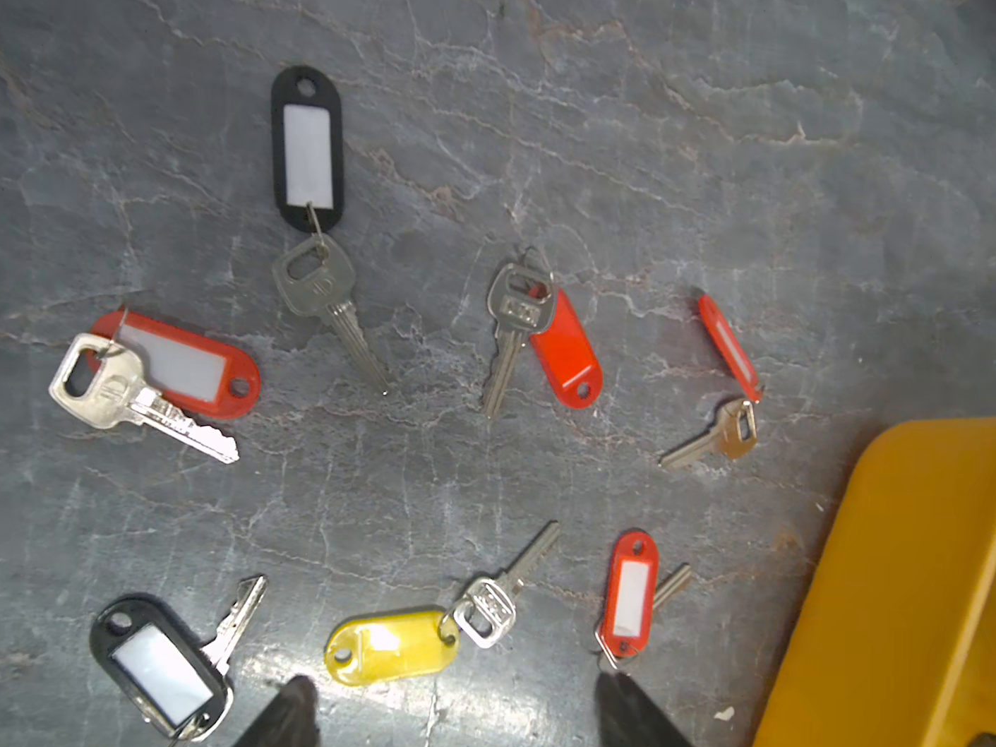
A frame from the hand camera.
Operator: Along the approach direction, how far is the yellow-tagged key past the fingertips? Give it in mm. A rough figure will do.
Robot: 59mm
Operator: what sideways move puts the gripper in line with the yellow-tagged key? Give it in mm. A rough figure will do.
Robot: left 18mm
